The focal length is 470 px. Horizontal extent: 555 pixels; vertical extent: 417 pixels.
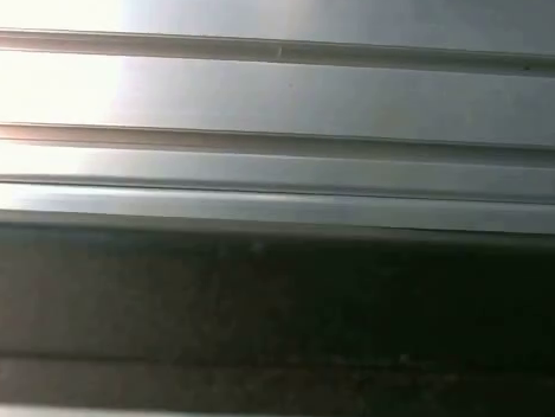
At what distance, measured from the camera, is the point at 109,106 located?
0.671 feet

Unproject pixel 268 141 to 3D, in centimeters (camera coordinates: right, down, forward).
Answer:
(-0.4, -3.0, 21.2)

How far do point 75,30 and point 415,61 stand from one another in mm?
151

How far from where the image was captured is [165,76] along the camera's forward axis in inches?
8.18

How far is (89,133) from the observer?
20.5 cm

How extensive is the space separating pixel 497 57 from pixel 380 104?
0.058 meters

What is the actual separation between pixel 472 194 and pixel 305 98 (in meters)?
0.088

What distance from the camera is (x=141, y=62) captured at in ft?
0.676

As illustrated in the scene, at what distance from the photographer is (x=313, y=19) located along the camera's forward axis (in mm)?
211

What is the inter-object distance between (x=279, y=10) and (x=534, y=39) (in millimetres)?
116

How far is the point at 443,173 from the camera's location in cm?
21.8

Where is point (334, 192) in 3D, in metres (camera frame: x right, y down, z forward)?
(0.025, -0.007, 0.214)

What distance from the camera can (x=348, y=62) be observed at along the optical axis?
0.704 ft

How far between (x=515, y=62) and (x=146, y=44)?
166mm

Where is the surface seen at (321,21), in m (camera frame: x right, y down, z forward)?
(0.019, -0.082, 0.211)

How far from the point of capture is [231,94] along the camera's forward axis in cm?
21.1

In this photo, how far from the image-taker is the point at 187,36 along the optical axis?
207 mm

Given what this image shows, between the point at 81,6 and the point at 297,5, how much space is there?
0.094 m
